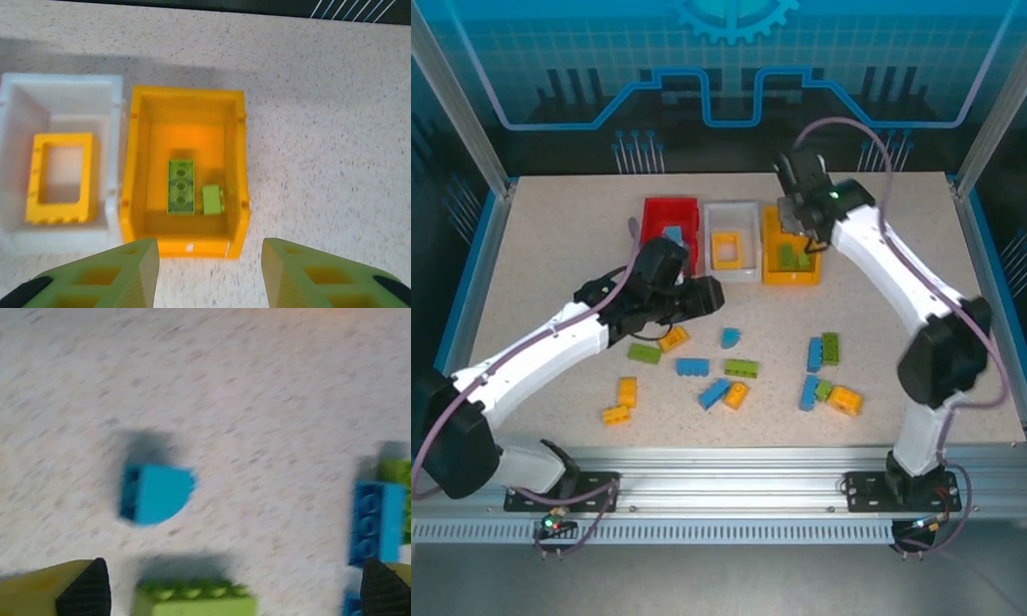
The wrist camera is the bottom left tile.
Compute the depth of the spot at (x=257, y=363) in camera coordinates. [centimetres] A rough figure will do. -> 30
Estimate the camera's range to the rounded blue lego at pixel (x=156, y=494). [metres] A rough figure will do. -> 0.24
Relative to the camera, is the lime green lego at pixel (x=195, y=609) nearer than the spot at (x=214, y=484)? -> yep
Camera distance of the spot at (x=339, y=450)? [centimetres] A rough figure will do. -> 34
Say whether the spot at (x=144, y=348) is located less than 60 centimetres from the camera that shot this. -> yep
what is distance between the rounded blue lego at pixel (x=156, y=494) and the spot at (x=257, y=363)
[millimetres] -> 120
